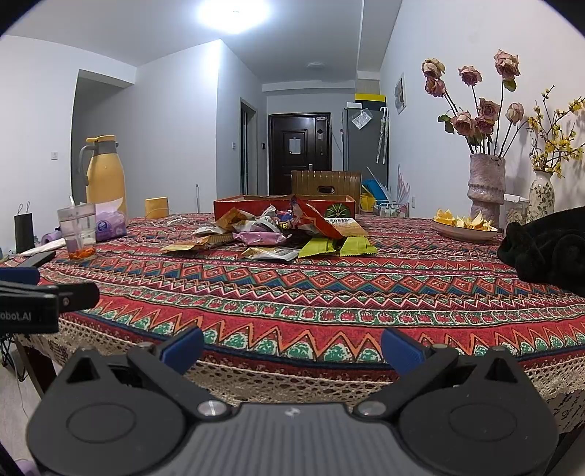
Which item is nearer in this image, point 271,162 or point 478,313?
point 478,313

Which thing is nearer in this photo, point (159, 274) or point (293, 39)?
point (159, 274)

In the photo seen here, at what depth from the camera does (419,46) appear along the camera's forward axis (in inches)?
51.15

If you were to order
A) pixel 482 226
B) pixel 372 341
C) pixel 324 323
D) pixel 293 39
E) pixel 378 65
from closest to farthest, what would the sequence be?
pixel 372 341 < pixel 324 323 < pixel 482 226 < pixel 293 39 < pixel 378 65

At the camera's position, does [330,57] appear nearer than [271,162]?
Yes

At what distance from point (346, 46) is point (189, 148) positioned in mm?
2448

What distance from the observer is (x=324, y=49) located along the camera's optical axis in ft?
9.284

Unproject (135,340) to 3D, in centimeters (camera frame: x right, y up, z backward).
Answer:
(-14.0, -6.7, -20.6)

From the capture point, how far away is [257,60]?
319.1 centimetres

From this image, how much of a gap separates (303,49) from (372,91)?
1169 mm

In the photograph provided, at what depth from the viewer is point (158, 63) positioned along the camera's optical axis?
8.376 feet

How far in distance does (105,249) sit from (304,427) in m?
0.606

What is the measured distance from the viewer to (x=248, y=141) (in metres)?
4.028

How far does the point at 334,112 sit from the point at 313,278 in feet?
16.521

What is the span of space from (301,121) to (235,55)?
77.14 inches

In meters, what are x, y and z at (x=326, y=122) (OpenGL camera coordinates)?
(0.607, 2.640, -4.532)

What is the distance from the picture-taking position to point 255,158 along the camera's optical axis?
4366mm

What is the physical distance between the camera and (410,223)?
2.490 feet

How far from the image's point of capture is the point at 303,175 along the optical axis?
1.496 m

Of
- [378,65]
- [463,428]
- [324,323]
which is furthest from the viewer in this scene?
[378,65]

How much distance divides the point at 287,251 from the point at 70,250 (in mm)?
416

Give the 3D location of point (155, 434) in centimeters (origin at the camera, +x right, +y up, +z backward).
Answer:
(-2.8, -3.4, -4.2)

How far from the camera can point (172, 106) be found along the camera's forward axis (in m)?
2.717
